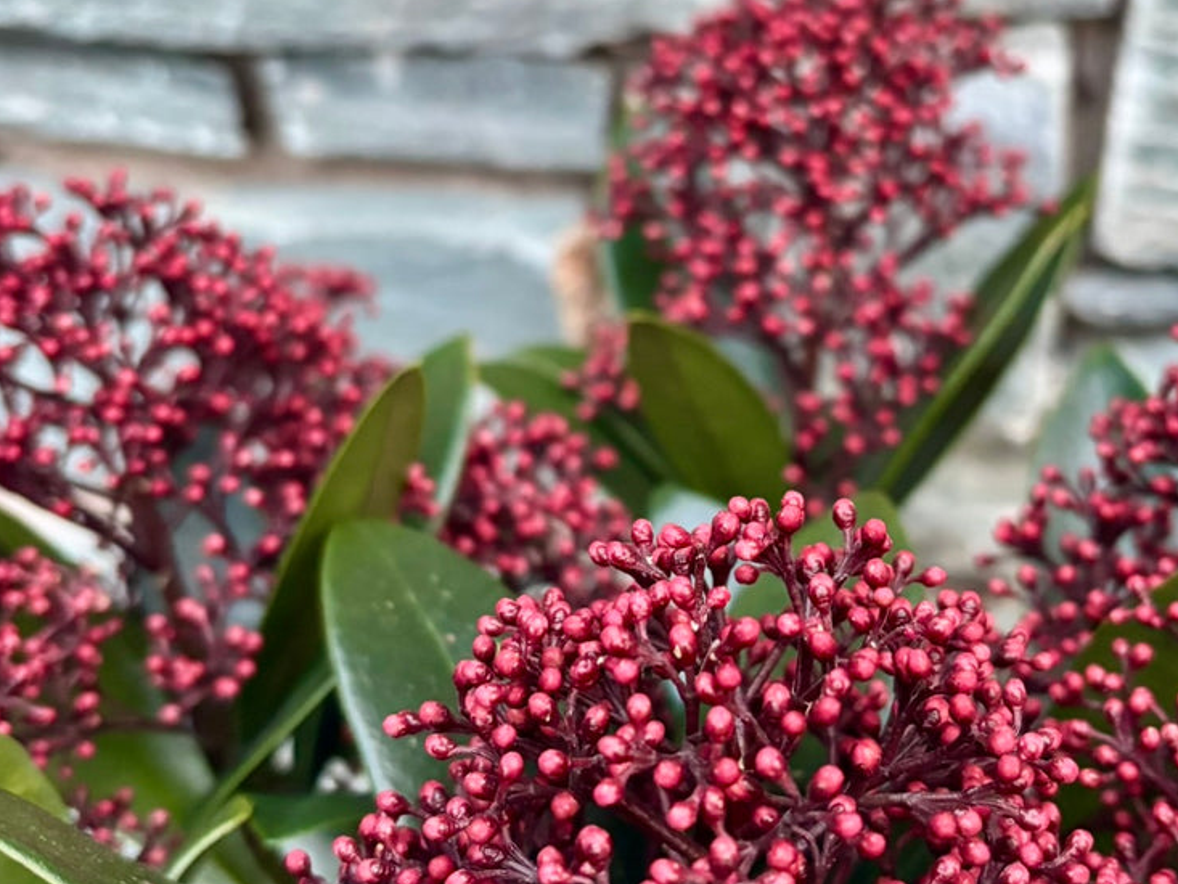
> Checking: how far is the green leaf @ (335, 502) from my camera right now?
Approx. 29.3 cm.
